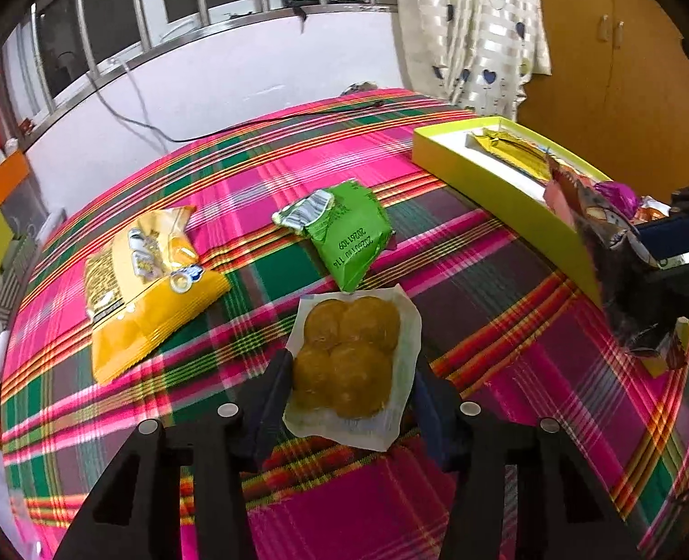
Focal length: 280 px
Q: Report the depth value at the spot at (528,247).
[A] 6.9 centimeters
[B] 16.6 centimeters
[C] 10.7 centimeters
[D] 4.5 centimeters
A: B
Q: Report the depth value at the spot at (109,229).
[A] 52.9 centimeters
[B] 5.2 centimeters
[C] 11.3 centimeters
[D] 24.5 centimeters
A: D
Q: Report the depth value at the spot at (464,361).
[A] 26.7 centimeters
[B] 12.3 centimeters
A: B
Q: Report the depth value at the spot at (476,208).
[A] 19.6 centimeters
[B] 12.6 centimeters
[C] 8.1 centimeters
A: A
Q: Report the depth value at the spot at (519,432).
[A] 8.9 centimeters
[B] 6.3 centimeters
A: B
Q: Report the depth value at the spot at (480,418).
[A] 6.8 centimeters
[B] 3.6 centimeters
[C] 1.9 centimeters
[D] 1.0 centimeters
A: A
